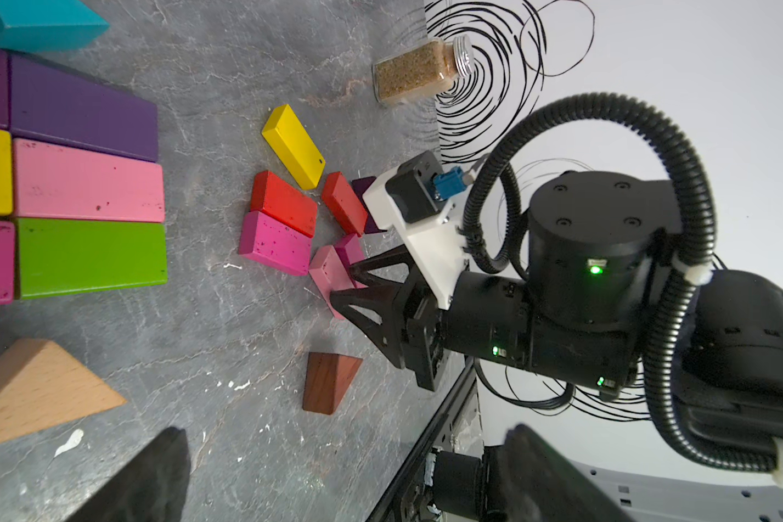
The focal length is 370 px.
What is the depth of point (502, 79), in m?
0.696
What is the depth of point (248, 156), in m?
0.269
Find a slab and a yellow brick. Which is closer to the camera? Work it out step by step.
Slab: at (70, 184), depth ~ 15.6 cm
Yellow brick: at (286, 136), depth ~ 28.5 cm
Compare the depths: 15.6 < 28.5
Closer: slab
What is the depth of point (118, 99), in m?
0.176
